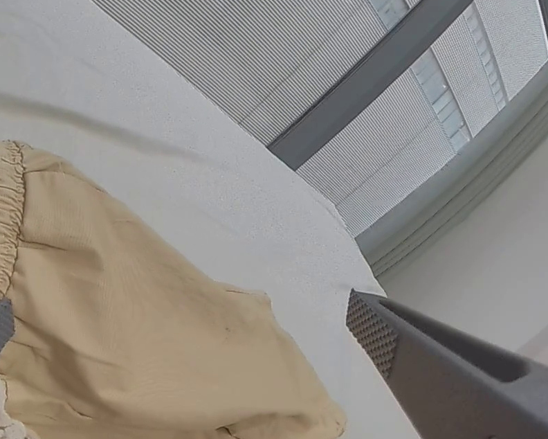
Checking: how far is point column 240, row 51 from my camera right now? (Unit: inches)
48.0 inches

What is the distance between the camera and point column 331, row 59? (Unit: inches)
55.1 inches

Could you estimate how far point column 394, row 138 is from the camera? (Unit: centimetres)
167.0 centimetres

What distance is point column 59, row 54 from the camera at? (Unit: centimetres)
44.3 centimetres

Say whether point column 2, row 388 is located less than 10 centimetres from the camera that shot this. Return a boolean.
false

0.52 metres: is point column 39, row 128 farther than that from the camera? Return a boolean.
false

